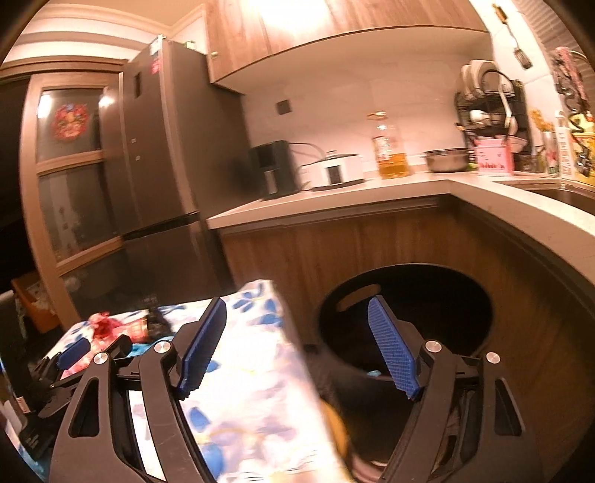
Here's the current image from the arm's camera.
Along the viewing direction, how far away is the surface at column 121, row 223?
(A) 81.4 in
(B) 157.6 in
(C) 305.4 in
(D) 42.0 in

D

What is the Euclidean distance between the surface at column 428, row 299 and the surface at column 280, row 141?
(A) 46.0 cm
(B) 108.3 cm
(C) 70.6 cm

B

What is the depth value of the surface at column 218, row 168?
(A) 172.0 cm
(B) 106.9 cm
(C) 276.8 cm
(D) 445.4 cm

B

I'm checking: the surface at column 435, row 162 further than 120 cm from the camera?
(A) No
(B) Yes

A

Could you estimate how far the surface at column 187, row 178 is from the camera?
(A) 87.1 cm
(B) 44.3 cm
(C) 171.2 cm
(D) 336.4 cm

A

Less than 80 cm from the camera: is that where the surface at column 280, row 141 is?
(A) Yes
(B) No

B

